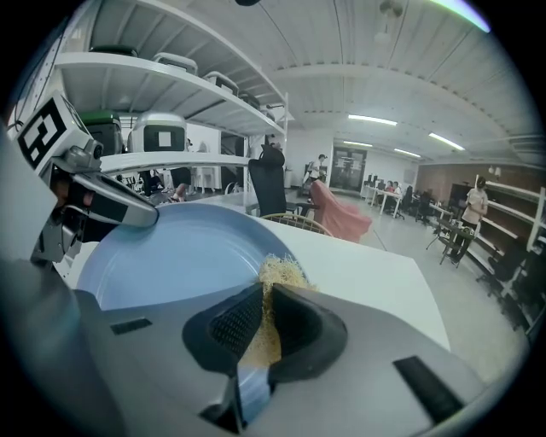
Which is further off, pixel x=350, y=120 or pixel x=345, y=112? Pixel x=350, y=120
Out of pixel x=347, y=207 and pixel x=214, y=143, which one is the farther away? Pixel x=214, y=143
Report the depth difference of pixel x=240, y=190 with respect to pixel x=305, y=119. -1.50 metres
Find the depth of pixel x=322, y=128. 3.93 metres
